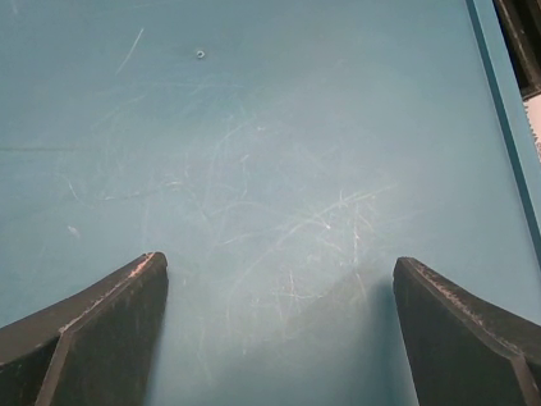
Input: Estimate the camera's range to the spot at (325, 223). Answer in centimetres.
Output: ~15.9 centimetres
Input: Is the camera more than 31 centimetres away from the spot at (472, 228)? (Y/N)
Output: N
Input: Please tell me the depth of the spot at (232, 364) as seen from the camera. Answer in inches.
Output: ~5.7 inches
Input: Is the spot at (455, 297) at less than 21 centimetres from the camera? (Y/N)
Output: Y
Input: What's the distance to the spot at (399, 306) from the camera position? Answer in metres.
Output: ~0.144 metres
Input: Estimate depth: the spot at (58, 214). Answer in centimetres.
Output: ~15.5 centimetres
